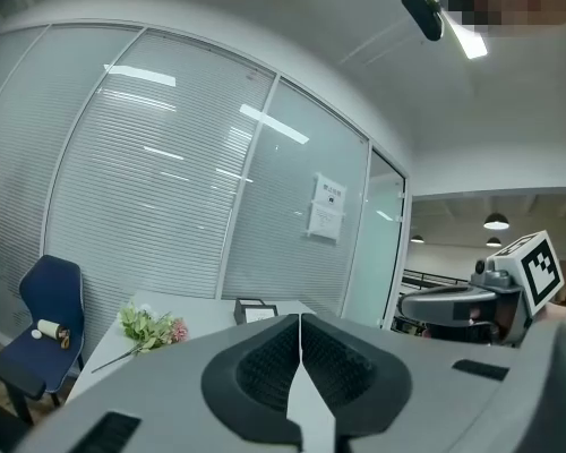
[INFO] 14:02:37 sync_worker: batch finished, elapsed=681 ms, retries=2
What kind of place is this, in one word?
Office
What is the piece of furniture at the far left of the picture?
A blue chair
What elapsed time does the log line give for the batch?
The log line gives an elapsed time of 681 ms.
Check if the spot at pixel (286, 170) is closer to camera than the flowers at (151, 326).
no
Can you tell if the spot at pixel (154, 296) is more than 120 cm away from the camera?
no
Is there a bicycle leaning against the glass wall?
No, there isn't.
Which is closer to where the photo was taken from, the spot at pixel (281, 233) or the spot at pixel (351, 307)?
The spot at pixel (281, 233) is closer to the camera.
